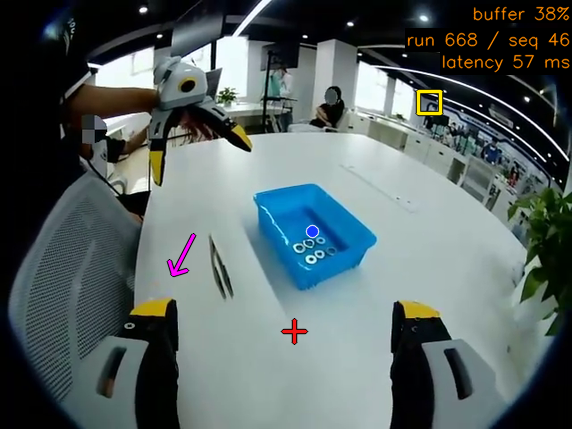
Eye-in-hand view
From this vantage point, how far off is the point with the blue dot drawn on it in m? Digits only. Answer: 0.316
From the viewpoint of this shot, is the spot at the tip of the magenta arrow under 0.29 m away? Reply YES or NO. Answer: YES
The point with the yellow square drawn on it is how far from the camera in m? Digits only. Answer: 4.273
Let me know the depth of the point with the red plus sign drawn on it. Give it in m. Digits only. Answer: 0.184
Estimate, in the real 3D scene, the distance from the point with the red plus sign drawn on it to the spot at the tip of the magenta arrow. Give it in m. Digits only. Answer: 0.178
